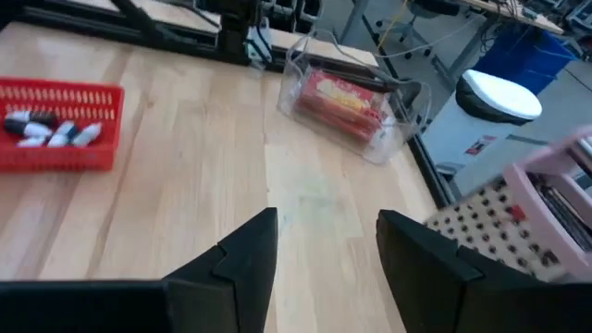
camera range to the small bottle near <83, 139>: 37.9 cm
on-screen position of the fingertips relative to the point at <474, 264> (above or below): above
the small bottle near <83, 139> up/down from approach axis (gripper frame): 4.3 cm down
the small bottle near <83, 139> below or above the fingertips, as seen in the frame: above
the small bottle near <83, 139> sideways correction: 28.5 cm to the left
